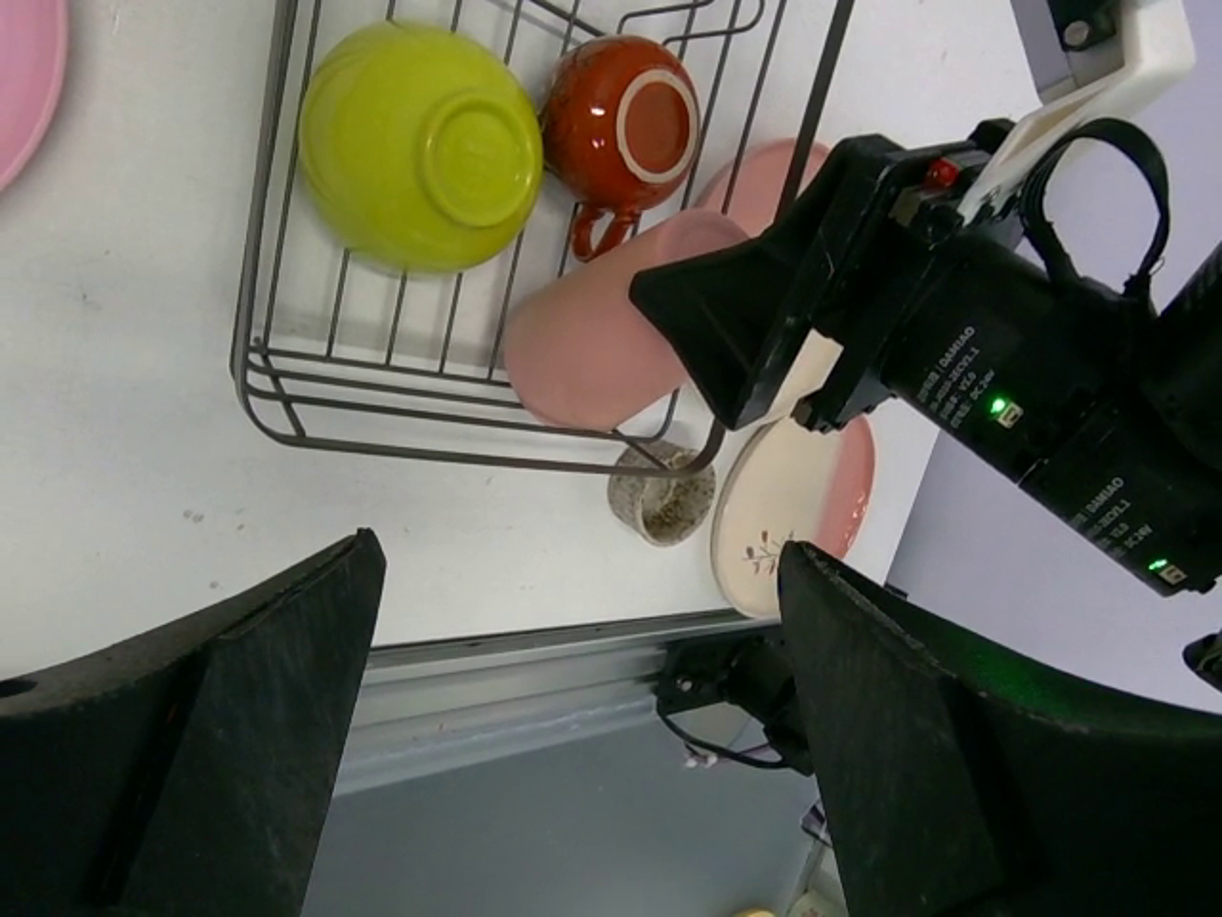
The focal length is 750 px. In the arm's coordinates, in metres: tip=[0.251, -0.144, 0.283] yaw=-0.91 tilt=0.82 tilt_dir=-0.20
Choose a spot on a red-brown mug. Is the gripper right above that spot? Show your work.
Red-brown mug: at (621, 113)
Going straight down, the gripper lands at: (244, 336)
Offset right in the picture ≈ 0.161 m
Offset up in the picture ≈ 0.094 m
Picture right, in the arm's axes = (cos(yaw), sin(yaw)) = (cos(-0.91), sin(-0.91)) = (0.614, -0.790)
Picture up, in the arm's axes = (-sin(yaw), cos(yaw)) = (0.790, 0.614)
Move = offset right × picture right + offset up × picture up = 0.161 × (0.614, -0.790) + 0.094 × (0.790, 0.614) = (0.173, -0.069) m
Goal = tip + move = (0.251, -0.144) + (0.173, -0.069) = (0.424, -0.213) m
Length of the move = √(0.173² + (-0.069)²) = 0.186 m
Lined up (within 0.02 m)? 0.186 ≥ 0.02, so no
